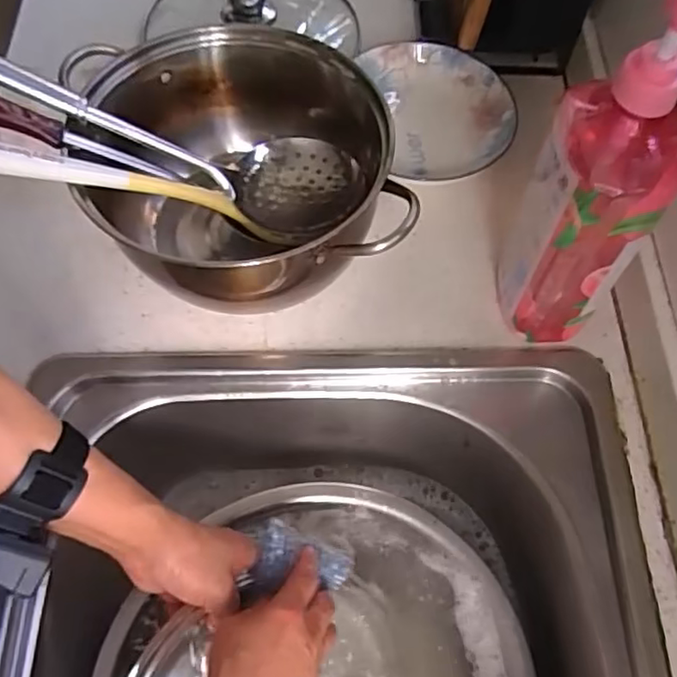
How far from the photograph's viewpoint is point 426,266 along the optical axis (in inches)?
21.80

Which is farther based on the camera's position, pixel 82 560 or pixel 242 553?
pixel 82 560

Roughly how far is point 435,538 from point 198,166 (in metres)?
0.371

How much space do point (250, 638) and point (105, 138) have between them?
0.372 metres

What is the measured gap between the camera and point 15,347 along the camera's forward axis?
49.4 cm

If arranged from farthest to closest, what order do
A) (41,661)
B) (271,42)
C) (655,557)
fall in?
(271,42) > (41,661) > (655,557)

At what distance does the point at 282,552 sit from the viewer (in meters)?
0.461

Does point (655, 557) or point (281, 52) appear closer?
point (655, 557)

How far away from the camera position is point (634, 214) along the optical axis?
36.2 centimetres

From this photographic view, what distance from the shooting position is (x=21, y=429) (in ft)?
1.183

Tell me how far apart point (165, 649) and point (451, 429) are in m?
0.277

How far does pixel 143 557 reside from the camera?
41.1 cm

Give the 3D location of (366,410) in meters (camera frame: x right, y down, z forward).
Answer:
(0.024, 0.062, 0.502)

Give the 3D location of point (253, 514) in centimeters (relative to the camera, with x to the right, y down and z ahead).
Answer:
(-7.7, 16.0, 53.8)

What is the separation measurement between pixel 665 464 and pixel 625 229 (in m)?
0.187

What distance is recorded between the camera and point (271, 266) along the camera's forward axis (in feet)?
1.501

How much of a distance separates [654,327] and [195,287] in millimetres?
346

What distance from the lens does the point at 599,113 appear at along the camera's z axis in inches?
14.67

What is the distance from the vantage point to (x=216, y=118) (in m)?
0.564

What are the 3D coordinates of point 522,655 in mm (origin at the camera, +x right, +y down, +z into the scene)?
(153, 264, 466)

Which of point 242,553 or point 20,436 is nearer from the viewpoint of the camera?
point 20,436

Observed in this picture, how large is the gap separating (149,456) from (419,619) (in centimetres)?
28.2

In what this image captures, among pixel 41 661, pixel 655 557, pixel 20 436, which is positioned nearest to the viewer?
pixel 20 436
